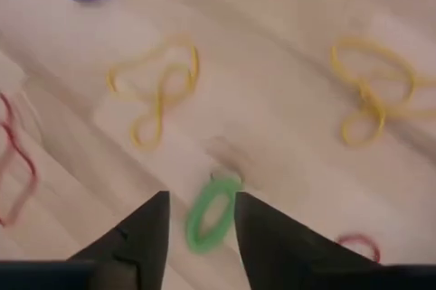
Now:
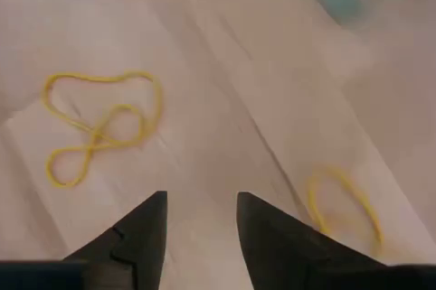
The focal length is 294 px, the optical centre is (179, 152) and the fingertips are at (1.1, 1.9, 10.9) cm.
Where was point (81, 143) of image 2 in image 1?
[149, 108]
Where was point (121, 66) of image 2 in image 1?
[155, 40]
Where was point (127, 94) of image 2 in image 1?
[170, 59]
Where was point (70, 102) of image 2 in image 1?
[131, 83]
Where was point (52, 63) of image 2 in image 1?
[107, 59]
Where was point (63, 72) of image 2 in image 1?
[117, 63]
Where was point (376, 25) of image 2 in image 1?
out of view
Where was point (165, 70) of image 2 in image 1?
[190, 29]
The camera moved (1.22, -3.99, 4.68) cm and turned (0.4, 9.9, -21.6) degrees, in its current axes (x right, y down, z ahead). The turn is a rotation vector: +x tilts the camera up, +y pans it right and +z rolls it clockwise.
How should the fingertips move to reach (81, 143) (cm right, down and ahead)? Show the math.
Match in image 1: (149, 108)
Lens distortion: small
With the camera's turn undone = (149, 108) rotated by (-0.4, -9.9, 21.6) degrees = (116, 91)
Parallax in y = 91 - 143 = -52 px
Pixels from centre = 91 - 152 = -61 px
Depth = (focal length * move down - pixels from centre * move ahead) / parallax = (294 * (-3.99) - (-61) * 4.68) / (-52) = (-1173.06 - (-285.48)) / (-52) = -887.58 / (-52) = 17.1 cm
Right of the camera = (x - centre x) * depth / focal length = (81 - 179) * 17.1 / 294 = -5.7 cm
Down from the camera = (y - centre y) * depth / focal length = (143 - 152) * 17.1 / 294 = -0.5 cm
From the fingertips = (right, down, depth) - fingertips = (-5.7, -0.5, 17.1) - (1.1, 1.9, 10.9) = (-6.8, -2.4, 6.2) cm
Is that point where the fingertips would close? no
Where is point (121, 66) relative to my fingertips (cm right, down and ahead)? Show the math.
Match in image 1: (155, 40)
Lens distortion: small
With the camera's turn undone = (155, 40) rotated by (-0.4, -9.9, 21.6) degrees = (148, 30)
Parallax in y = 30 - 66 = -36 px
Pixels from centre = 30 - 152 = -122 px
Depth = (focal length * move down - pixels from centre * move ahead) / parallax = (294 * (-3.99) - (-122) * 4.68) / (-36) = (-1173.06 - (-570.96)) / (-36) = -602.1 / (-36) = 16.7 cm
Right of the camera = (x - centre x) * depth / focal length = (121 - 179) * 16.7 / 294 = -3.3 cm
Down from the camera = (y - centre y) * depth / focal length = (66 - 152) * 16.7 / 294 = -4.9 cm
From the fingertips = (right, down, depth) - fingertips = (-3.3, -4.9, 16.7) - (1.1, 1.9, 10.9) = (-4.4, -6.8, 5.8) cm
Is that point where the fingertips would close? no
